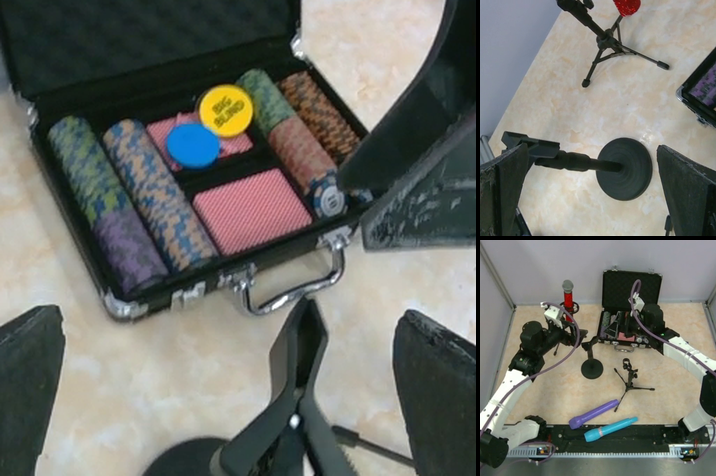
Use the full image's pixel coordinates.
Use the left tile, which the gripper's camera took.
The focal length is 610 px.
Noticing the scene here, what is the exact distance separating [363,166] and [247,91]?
28.9 centimetres

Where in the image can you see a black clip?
(296,394)

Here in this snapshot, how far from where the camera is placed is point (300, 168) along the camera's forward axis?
54.6cm

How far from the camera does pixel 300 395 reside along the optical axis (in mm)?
226

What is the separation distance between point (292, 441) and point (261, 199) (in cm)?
33.9

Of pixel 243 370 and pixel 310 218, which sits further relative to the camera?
pixel 310 218

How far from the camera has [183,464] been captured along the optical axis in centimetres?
41.3

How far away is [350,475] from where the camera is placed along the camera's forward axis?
0.711 feet

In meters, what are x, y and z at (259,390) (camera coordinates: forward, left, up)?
(0.465, -0.016, -0.117)

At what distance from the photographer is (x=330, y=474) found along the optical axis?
0.703 ft

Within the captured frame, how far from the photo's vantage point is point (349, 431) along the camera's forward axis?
44.4 centimetres

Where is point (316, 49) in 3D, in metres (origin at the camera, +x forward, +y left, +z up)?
(0.706, -0.090, 0.218)

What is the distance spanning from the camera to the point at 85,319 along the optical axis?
471mm

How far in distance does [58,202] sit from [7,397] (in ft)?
1.325

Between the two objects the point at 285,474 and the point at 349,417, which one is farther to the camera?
the point at 349,417

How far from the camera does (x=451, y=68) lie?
0.306 m

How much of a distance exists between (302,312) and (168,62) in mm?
412

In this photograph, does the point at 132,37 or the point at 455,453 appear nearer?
the point at 455,453
